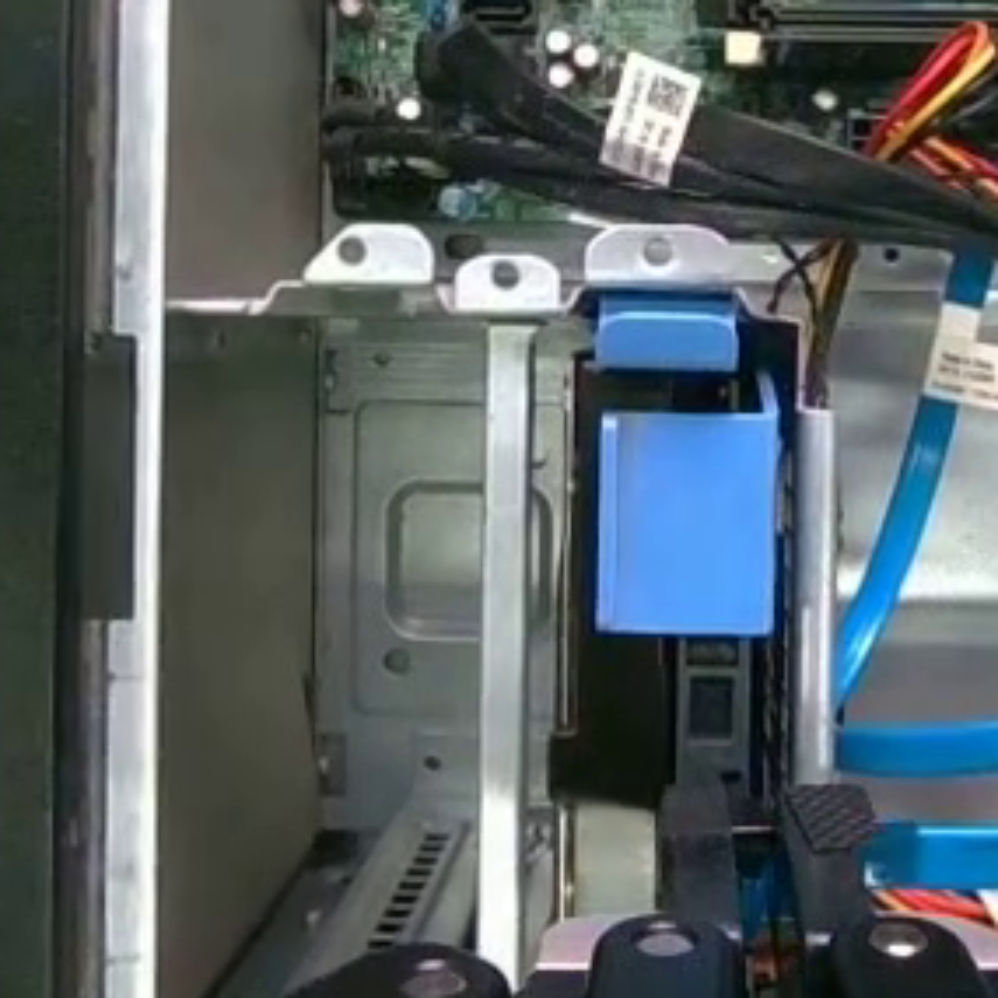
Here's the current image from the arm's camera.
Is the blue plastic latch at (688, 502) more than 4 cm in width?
No
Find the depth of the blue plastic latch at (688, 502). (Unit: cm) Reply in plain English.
Looks like 16.4 cm.
